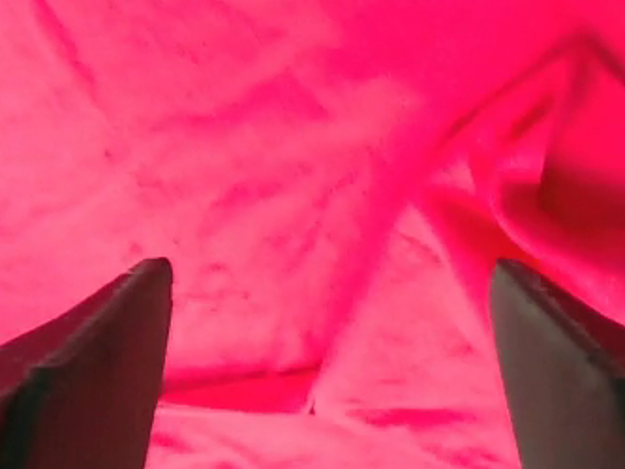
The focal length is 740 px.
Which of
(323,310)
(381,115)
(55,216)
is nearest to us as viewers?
(381,115)

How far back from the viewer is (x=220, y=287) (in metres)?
0.330

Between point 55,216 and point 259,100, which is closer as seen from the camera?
point 259,100

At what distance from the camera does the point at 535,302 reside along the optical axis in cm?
11.6

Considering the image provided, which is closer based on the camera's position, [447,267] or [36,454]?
[36,454]

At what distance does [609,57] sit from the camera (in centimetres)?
16.4

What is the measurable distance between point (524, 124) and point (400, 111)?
3.8cm

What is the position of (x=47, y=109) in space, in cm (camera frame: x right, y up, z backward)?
(-11.3, 5.4, -31.5)

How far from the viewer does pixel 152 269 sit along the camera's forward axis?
139 mm

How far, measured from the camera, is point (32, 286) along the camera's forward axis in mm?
451

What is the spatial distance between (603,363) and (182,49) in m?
0.188

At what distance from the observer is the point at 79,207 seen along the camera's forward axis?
1.165 feet

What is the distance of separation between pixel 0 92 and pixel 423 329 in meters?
0.212

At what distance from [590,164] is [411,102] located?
0.167 ft

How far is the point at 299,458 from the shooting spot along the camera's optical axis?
1.308ft

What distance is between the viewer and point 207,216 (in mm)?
298

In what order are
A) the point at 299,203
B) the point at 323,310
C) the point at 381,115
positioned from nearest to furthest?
the point at 381,115
the point at 299,203
the point at 323,310

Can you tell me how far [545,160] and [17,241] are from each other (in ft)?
1.076

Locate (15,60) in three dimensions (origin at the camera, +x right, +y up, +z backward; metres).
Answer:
(-0.123, 0.072, -0.303)

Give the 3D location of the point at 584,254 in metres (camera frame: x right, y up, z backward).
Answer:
(0.069, -0.005, -0.184)

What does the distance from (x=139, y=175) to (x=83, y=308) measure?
0.197 m

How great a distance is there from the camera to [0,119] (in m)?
0.342

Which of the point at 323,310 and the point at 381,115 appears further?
the point at 323,310
